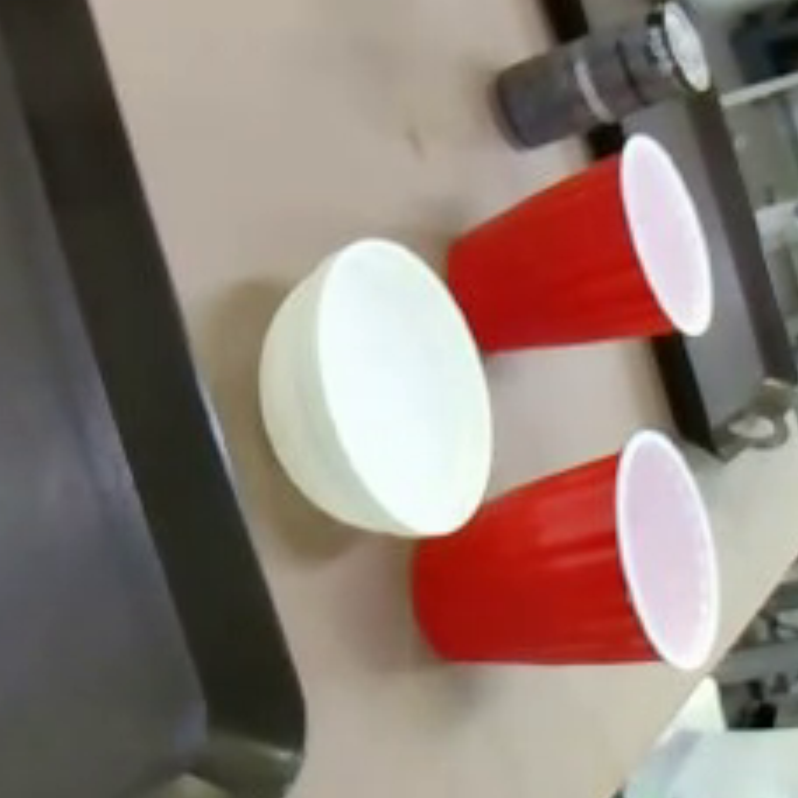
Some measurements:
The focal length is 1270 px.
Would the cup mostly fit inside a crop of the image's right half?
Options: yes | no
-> yes
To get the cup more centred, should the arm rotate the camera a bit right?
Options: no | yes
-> yes
